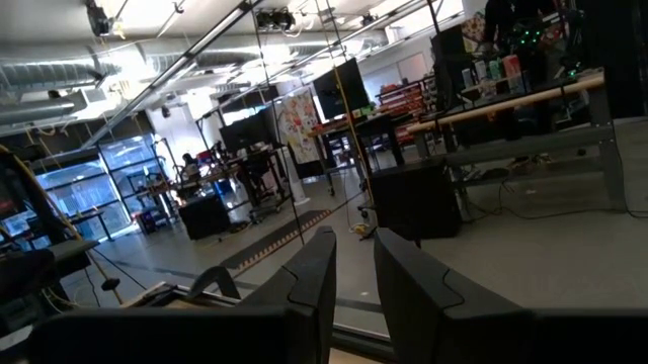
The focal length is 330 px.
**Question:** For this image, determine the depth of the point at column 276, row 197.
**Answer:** 199.4 inches

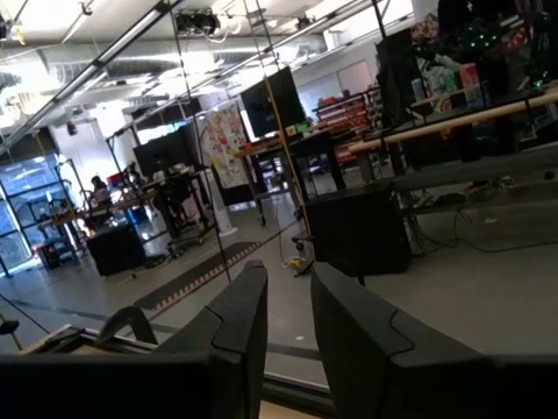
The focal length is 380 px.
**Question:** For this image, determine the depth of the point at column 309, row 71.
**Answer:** 215.8 inches

